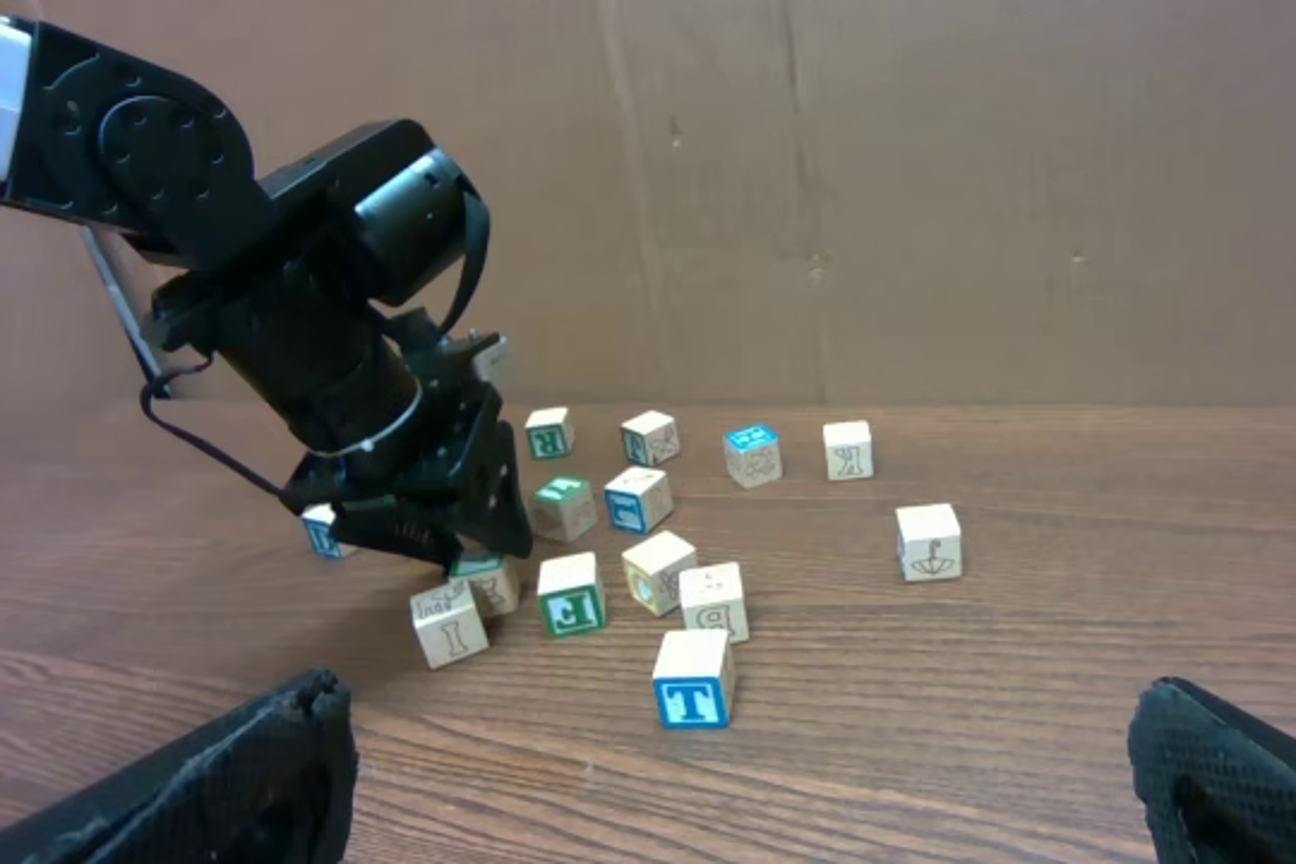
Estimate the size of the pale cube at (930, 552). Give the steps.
True size ≈ 3.9 cm
Endpoints: (930, 505), (930, 579)
Size in pixels = 579 − 505 = 74 px
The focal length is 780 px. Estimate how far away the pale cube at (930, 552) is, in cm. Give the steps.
Depth = focal length × true size ÷ size in pixels = 780 × 3.9 ÷ 74 = 41.1 cm
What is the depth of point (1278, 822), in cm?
7.0
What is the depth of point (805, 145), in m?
0.563
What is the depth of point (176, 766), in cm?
6.8
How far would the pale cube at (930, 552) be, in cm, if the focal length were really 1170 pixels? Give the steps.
Depth = focal length × true size ÷ size in pixels = 1170 × 3.9 ÷ 74 = 61.7 cm
